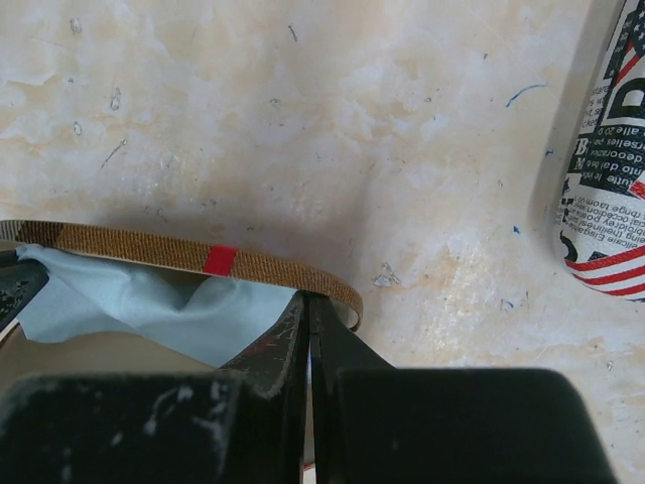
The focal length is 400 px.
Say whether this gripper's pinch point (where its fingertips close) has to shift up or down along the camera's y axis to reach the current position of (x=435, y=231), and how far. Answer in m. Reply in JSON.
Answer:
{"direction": "up", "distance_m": 0.026}

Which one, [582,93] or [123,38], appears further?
[123,38]

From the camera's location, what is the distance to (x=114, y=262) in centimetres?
14.7

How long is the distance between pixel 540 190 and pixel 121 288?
17.8 cm

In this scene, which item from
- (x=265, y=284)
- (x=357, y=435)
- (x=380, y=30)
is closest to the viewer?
(x=357, y=435)

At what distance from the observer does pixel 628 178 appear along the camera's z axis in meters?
0.134

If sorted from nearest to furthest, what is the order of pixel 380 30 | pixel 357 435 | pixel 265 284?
pixel 357 435 < pixel 265 284 < pixel 380 30

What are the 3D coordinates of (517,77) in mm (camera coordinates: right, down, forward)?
(83, -71, 166)

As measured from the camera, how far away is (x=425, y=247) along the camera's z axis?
18.2cm

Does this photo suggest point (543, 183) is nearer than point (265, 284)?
No

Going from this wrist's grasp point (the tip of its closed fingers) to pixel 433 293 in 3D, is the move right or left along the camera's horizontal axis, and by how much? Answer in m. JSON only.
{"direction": "right", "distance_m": 0.056}

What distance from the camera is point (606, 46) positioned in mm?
160

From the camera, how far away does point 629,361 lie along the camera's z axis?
17.8 cm

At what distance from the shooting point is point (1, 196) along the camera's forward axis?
8.04 inches

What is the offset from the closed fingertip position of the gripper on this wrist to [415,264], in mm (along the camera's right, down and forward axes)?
(47, -11, 34)

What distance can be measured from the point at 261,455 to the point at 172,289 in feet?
0.403

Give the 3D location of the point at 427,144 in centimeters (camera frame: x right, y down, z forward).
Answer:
(4.7, -4.4, 17.5)

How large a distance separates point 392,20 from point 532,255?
12.0 centimetres

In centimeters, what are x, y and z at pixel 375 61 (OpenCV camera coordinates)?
(2.3, -8.1, 17.2)

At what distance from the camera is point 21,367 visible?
0.168m

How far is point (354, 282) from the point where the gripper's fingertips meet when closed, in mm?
44

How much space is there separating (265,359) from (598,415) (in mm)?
182

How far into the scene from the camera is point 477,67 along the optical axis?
16.7 cm

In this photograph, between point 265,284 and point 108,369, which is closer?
point 265,284

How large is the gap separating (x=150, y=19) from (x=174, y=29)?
0.042 feet

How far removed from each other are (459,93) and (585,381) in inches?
5.68

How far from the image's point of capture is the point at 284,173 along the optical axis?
184 millimetres
